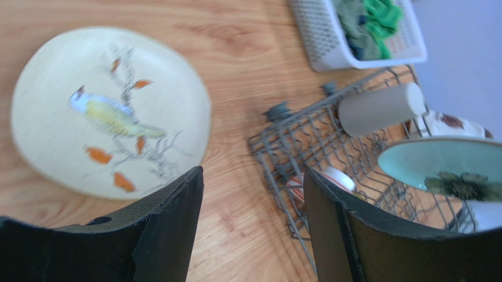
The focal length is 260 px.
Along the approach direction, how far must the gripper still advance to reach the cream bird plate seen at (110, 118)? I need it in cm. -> 12.5cm
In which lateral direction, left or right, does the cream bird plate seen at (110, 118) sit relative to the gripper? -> Left
